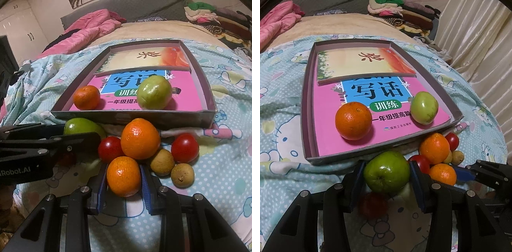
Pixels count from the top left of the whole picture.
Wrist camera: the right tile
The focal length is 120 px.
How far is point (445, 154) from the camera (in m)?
0.139
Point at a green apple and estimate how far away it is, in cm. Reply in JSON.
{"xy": [386, 171], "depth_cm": 9.5}
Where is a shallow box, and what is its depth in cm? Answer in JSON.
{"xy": [303, 108], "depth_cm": 11.0}
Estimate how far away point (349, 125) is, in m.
0.108
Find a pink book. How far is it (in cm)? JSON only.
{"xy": [329, 124], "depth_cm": 13.4}
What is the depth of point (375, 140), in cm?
14.0
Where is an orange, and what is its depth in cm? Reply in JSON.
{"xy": [353, 120], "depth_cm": 10.9}
